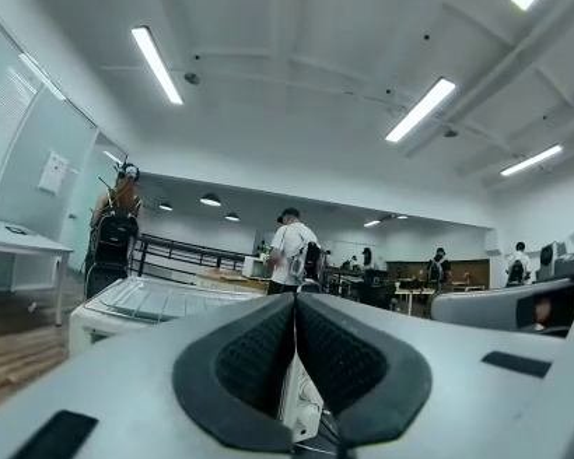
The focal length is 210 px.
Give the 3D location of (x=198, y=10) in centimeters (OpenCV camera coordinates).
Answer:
(-115.6, -268.1, 166.4)

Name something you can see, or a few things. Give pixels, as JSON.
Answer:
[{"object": "silver wire rack", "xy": [149, 293]}]

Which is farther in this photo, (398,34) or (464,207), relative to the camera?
(464,207)

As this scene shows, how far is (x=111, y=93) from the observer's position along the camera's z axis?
2.230m

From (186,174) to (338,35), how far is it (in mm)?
3175

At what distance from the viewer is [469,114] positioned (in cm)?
249.2

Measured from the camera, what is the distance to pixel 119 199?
4.693 feet

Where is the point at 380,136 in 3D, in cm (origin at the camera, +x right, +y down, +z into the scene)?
(183.3, -177.6, 363.8)

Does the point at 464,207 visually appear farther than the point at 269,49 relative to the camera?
Yes

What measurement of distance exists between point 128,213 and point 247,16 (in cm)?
262.8

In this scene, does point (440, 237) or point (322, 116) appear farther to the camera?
point (440, 237)

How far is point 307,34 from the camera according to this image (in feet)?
6.498

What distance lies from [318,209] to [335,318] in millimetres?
4553

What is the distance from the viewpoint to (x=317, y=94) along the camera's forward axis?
2.874 metres

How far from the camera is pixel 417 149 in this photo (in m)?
3.575

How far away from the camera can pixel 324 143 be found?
367.7cm

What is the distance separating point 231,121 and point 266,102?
76.9 centimetres

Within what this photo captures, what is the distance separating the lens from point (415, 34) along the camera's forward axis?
162.8cm
